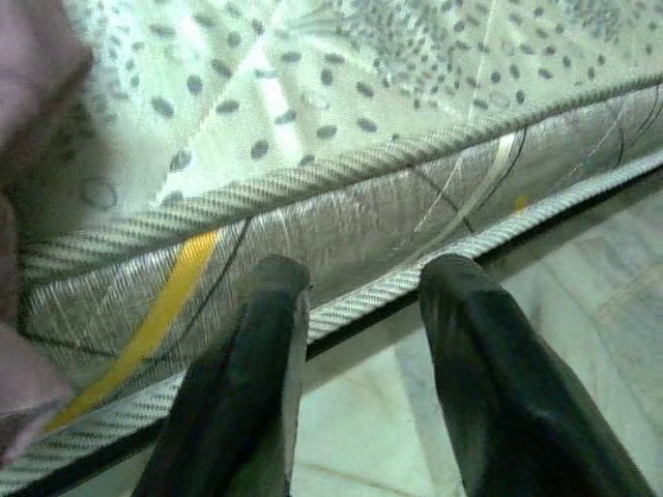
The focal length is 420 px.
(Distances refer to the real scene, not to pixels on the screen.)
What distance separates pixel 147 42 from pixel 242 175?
0.059 meters

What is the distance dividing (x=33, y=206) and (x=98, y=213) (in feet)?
0.056

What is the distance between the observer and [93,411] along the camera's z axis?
147 millimetres

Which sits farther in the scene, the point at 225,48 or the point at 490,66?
the point at 490,66

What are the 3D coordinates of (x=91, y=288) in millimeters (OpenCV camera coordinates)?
(-67, 12, 116)

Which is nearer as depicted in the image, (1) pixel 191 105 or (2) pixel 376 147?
(1) pixel 191 105

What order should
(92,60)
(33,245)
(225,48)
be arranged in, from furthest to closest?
(225,48), (92,60), (33,245)

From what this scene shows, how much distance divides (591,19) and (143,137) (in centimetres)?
27.8

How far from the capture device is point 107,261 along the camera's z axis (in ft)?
0.386

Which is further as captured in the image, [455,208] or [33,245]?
[455,208]

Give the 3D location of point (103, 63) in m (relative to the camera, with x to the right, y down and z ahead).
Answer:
(-0.075, -0.060, 0.137)

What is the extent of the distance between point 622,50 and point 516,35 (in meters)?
0.087

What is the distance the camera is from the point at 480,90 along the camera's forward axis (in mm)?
200

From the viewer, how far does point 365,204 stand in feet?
0.525

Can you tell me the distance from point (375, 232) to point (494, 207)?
0.281 feet

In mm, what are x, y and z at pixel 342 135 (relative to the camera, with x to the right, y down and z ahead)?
(4, -43, 161)

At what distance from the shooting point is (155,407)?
160mm

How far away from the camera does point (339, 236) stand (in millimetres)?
160

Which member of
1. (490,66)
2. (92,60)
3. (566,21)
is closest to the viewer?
(92,60)

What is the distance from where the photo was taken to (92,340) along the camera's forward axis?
0.122m

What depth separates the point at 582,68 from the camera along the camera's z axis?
0.238 meters

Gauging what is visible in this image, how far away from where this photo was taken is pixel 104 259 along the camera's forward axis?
11.7 cm

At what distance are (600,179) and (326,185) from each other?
0.835 ft
